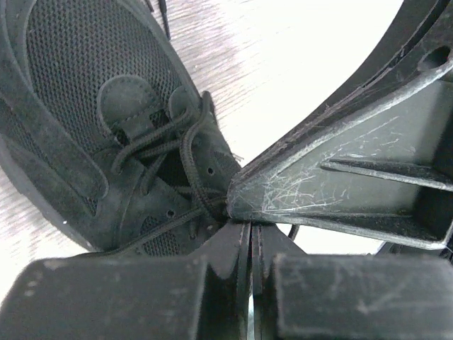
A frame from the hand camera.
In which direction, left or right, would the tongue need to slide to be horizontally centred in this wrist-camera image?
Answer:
Right
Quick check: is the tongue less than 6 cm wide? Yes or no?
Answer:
Yes
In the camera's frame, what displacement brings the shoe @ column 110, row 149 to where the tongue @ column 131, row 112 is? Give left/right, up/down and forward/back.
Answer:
Right 0.8 cm, then up 1.6 cm, then forward 0.3 cm
